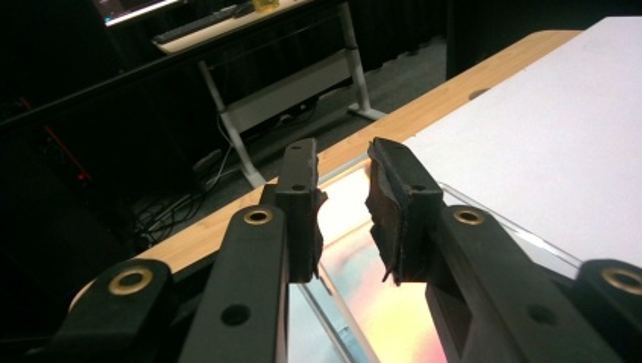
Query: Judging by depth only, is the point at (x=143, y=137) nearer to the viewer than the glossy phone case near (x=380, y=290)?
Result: No
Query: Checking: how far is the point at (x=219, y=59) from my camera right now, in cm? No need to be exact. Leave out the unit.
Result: 154
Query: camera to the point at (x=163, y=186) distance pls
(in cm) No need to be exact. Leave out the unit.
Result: 147
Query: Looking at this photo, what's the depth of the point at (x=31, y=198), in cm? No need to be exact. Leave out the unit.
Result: 99
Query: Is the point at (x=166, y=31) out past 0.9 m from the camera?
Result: Yes
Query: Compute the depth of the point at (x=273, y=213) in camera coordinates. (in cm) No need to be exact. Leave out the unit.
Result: 8
